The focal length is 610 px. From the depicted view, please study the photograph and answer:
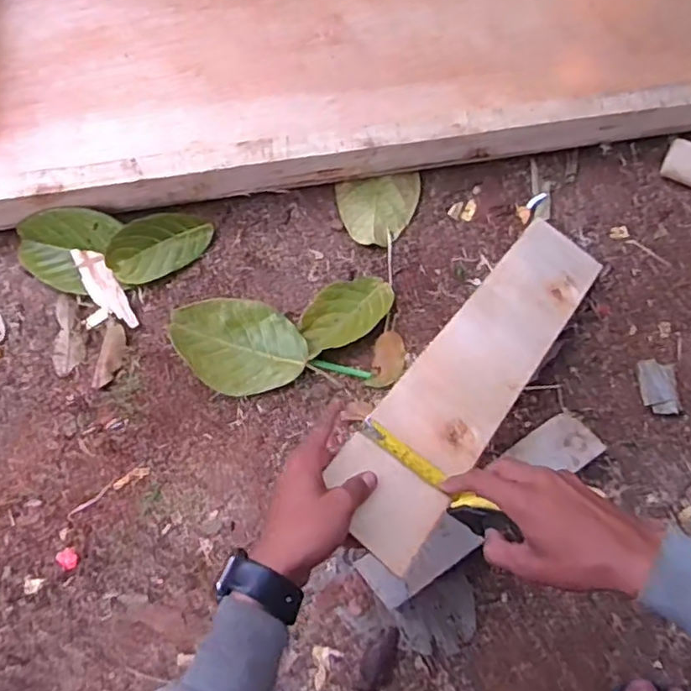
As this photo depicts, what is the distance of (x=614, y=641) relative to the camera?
62.5cm

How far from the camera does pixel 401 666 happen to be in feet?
2.074

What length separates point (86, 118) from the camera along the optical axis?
87.7 cm

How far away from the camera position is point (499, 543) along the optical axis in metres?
0.500

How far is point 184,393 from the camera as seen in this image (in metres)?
0.751

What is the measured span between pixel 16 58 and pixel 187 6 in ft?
0.904

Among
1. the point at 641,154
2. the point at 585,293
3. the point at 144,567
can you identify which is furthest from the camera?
the point at 641,154

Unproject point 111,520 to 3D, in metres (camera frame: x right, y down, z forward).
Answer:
(-0.263, 0.196, 0.699)

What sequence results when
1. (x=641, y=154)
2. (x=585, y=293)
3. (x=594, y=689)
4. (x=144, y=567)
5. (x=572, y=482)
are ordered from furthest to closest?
(x=641, y=154) > (x=585, y=293) > (x=144, y=567) > (x=594, y=689) > (x=572, y=482)

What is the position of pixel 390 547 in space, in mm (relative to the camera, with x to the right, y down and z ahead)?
(37, 166, 510)

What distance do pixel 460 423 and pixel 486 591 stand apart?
0.196 metres

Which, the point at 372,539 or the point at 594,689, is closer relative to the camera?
the point at 372,539

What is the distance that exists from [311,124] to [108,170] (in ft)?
0.922

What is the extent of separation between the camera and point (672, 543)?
43.2 centimetres

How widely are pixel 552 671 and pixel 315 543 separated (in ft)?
1.105

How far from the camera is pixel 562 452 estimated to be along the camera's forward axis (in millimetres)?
643

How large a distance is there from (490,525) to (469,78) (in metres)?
0.655

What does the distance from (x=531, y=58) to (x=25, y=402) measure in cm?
83.1

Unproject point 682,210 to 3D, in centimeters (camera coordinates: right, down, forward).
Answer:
(44.5, -17.9, 79.6)

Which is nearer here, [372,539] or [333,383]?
[372,539]

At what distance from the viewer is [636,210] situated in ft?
2.634

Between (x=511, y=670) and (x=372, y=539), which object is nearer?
(x=372, y=539)

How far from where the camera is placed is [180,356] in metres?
0.759
